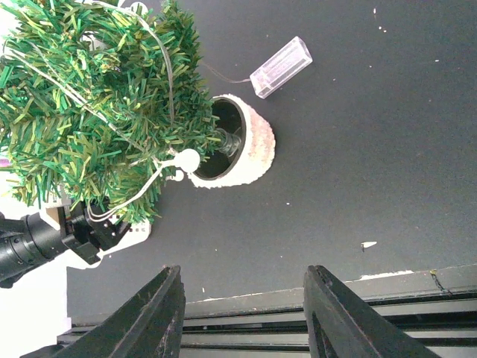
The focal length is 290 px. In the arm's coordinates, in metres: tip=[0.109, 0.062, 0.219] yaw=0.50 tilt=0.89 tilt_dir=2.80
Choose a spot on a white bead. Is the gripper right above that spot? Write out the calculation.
White bead: pixel (187, 159)
Going straight down, the gripper lands at: (398, 246)
Offset right in the image ≈ -0.098 m
Offset up in the image ≈ 0.066 m
Image right, in the arm's axes = (cos(yaw), sin(yaw)) = (cos(0.50), sin(0.50)) = (0.878, 0.479)
Image up, in the arm's axes = (-sin(yaw), cos(yaw)) = (-0.479, 0.878)
Move = offset right × image right + offset up × image up = -0.098 × (0.878, 0.479) + 0.066 × (-0.479, 0.878) = (-0.118, 0.011) m
Goal = tip + move = (0.109, 0.062) + (-0.118, 0.011) = (-0.009, 0.073) m
Length of the move = √((-0.118)² + 0.011²) = 0.119 m
Lined up (within 0.02 m)? 0.119 ≥ 0.02, so no
